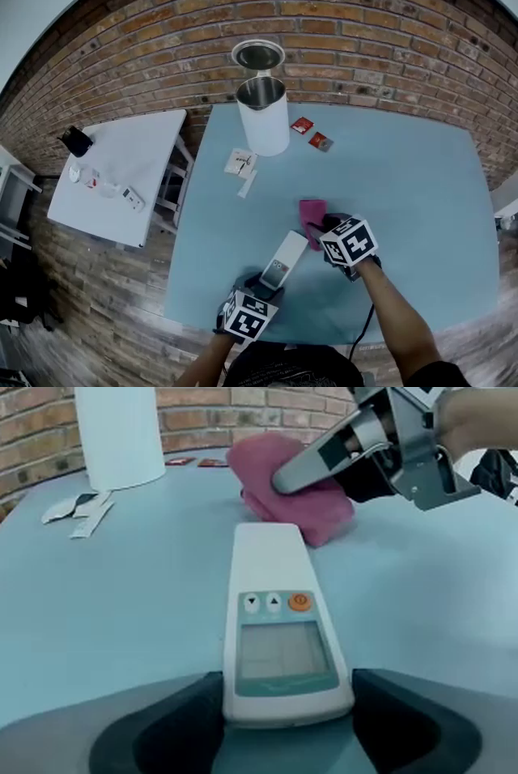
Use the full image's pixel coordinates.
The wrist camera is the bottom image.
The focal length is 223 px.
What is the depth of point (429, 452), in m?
0.139
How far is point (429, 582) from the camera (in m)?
0.170
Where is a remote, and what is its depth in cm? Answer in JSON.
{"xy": [278, 622], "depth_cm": 11.2}
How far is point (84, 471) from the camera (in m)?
0.409
